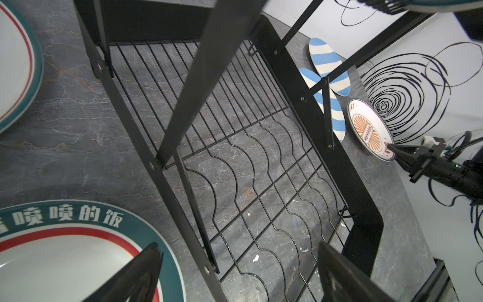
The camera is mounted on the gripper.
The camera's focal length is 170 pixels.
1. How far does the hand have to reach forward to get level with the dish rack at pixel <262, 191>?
144 millimetres
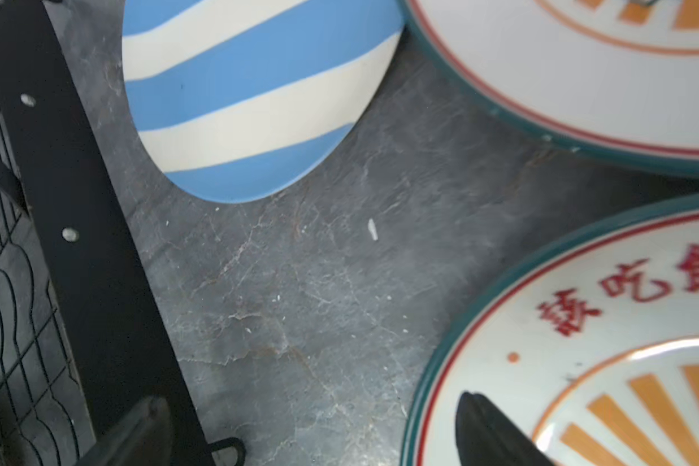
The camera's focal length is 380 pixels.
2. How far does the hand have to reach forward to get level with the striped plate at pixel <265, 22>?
154 millimetres
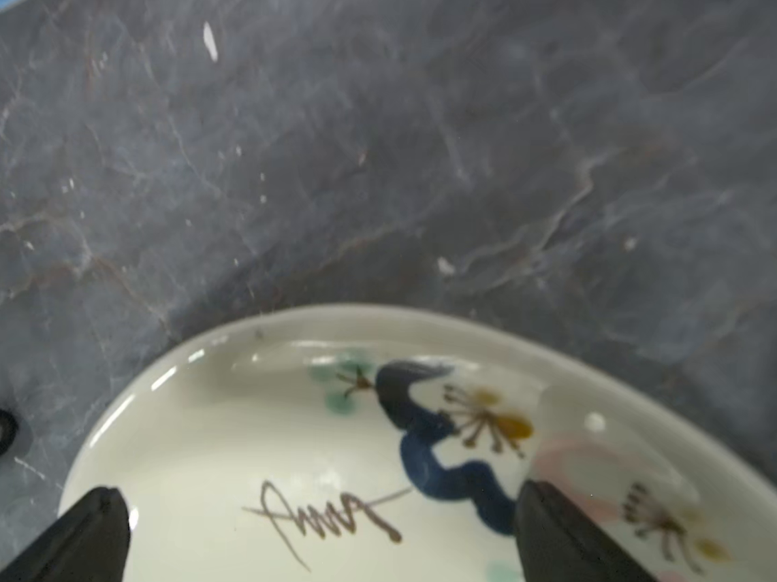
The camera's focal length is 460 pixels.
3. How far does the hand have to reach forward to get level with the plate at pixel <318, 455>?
19 millimetres
